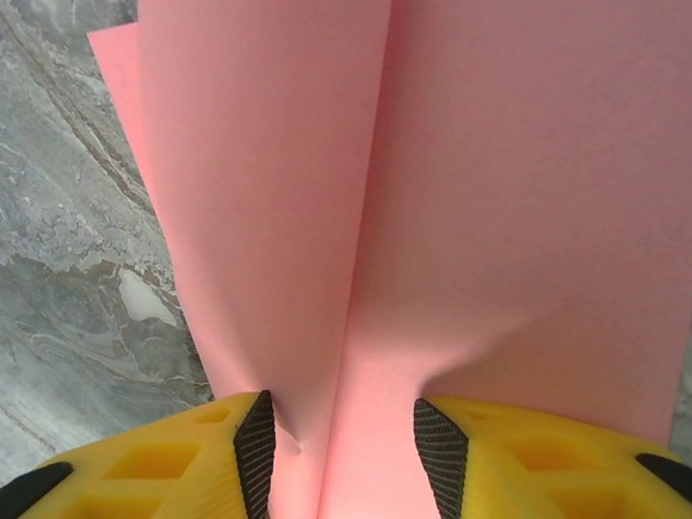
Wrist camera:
Q1. Would the gripper have to move left or right to meet the paper at (531,211)?
A1. right

Q2. Need depth of the paper at (531,211) from the camera.
A2. approx. 2.5 inches

